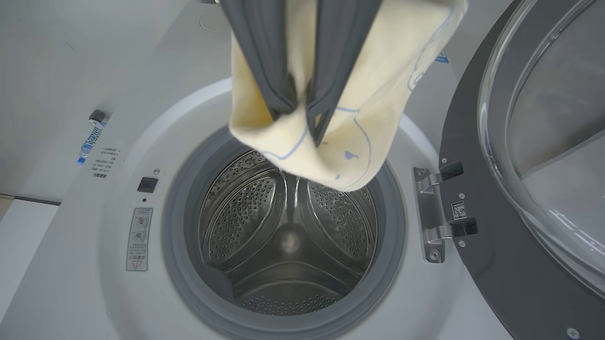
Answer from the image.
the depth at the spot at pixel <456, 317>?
Roughly 8.8 in.

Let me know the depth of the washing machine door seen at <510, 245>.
8.3 in, roughly.

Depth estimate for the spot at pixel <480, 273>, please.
That's 9.0 in.

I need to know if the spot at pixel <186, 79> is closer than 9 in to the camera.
No.

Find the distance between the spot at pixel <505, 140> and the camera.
About 9.2 in from the camera.

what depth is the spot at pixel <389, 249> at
It's 10.6 in away.

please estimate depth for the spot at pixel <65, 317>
8.9 in, roughly.

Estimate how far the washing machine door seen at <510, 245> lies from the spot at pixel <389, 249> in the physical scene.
Roughly 4.4 in.

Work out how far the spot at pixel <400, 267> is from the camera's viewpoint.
That's 10.2 in.

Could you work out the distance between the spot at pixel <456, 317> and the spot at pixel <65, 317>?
Estimated: 15.6 in.

